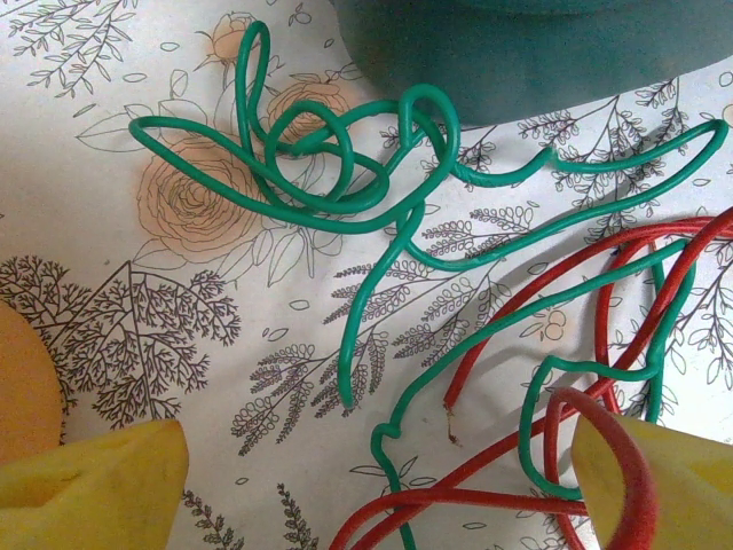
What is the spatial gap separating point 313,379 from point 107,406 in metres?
0.057

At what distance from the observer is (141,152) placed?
0.138 meters

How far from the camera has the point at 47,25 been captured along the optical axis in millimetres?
148

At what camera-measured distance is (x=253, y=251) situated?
0.430ft

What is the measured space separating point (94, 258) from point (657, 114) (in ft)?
0.594

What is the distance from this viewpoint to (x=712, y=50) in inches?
4.82

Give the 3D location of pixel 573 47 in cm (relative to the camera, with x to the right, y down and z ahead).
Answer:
(4.4, -5.0, 9.6)

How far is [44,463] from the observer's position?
2.89 inches

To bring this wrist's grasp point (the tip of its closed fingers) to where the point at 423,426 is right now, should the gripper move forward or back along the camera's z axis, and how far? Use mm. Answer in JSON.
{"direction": "forward", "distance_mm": 27}

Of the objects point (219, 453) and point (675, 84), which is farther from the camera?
point (675, 84)

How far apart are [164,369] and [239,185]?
0.190 ft

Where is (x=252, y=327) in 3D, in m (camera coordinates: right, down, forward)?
(-0.033, 0.014, 0.126)

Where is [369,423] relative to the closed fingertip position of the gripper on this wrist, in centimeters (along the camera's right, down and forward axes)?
(-0.2, 0.6, 2.7)

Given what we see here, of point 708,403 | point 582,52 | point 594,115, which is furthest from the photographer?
point 594,115

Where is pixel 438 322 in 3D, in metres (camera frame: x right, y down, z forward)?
(0.019, 0.013, 0.127)

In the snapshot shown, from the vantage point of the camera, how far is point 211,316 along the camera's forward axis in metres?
0.126

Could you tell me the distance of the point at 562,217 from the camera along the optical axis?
0.135 meters

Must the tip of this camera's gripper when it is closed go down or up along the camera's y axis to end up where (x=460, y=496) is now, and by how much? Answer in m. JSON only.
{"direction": "down", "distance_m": 0.019}

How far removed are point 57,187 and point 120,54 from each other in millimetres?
49

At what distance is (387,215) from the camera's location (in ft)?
0.343

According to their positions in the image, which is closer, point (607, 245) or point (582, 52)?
point (582, 52)

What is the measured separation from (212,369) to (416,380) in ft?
0.185

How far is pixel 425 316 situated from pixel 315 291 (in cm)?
3.2

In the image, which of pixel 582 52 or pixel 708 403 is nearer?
pixel 582 52

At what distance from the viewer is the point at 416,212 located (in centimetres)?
10.7

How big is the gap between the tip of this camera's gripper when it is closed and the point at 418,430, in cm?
3.0

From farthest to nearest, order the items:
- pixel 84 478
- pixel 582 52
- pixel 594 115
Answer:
pixel 594 115, pixel 582 52, pixel 84 478
